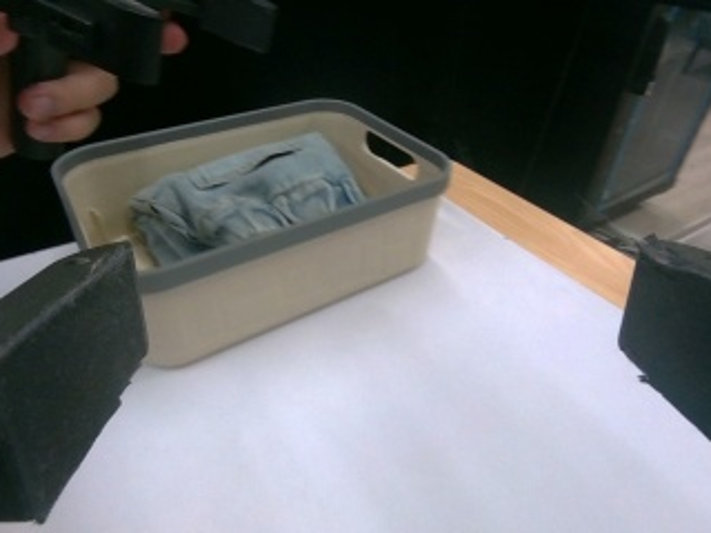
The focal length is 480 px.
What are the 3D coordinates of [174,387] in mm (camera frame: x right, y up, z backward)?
(-117, -78, -310)

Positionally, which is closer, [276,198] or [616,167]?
[276,198]

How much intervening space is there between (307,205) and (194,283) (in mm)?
116

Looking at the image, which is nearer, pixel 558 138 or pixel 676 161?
pixel 558 138

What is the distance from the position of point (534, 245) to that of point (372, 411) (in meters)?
0.275

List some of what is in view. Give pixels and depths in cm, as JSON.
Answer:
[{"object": "basket", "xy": [323, 267], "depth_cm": 33.9}]

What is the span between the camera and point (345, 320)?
36.4 centimetres

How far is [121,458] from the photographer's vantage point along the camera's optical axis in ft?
0.890

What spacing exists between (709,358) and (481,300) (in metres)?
0.320

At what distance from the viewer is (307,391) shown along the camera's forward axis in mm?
312

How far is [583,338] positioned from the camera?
35.8 cm

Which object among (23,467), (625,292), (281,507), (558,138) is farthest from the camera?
(558,138)

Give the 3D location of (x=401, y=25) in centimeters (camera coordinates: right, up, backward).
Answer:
(10.1, 53.8, -107.4)

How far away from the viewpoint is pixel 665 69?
136.0 cm

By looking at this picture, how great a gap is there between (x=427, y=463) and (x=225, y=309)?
6.05 inches

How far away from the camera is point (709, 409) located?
7.3cm

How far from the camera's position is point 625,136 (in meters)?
1.398

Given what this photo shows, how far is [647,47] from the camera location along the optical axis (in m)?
1.191
